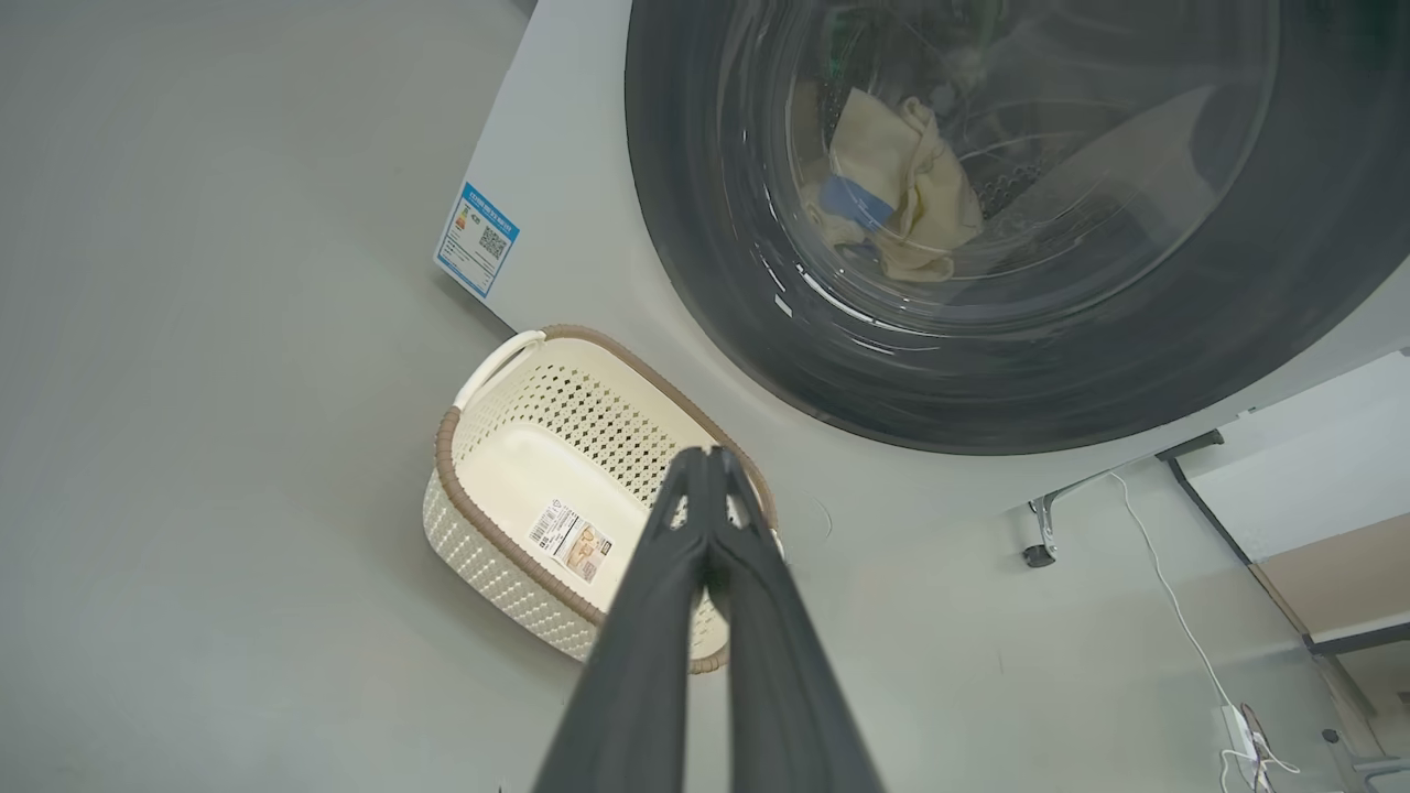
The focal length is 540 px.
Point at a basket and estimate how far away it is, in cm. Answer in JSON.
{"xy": [570, 425], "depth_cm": 57.8}
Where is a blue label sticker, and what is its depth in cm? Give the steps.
Location: (481, 235)
Edge pixels: (448, 225), (506, 256)
Apparent span = sqrt((506 - 448)**2 + (256 - 225)**2) = 66 px
Actual span ~ 6.9 cm
Depth = focal length * actual span / apparent span = 540 * 6.9 / 66 = 56.5 cm
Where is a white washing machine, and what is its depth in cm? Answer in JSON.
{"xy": [1172, 282], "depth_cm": 34.7}
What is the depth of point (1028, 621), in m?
1.085
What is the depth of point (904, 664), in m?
0.783
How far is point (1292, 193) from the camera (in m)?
0.298
